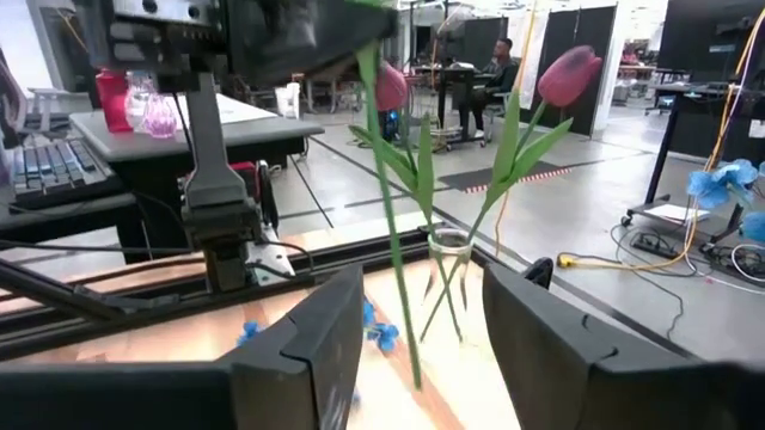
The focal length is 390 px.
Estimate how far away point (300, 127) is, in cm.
98.1
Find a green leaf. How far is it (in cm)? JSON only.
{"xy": [426, 178], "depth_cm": 34.3}
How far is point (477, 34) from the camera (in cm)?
500.7
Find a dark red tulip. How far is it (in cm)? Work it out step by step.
Position in the image: (564, 81)
Endpoints: (555, 61), (584, 89)
Apparent size = √((584 - 555)² + (89 - 61)²) = 40 px
Physical size ≈ 3.1 cm
Depth = focal length · physical size / apparent size = 390 · 3.1 / 40 = 30.2 cm
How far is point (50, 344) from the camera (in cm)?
44.4
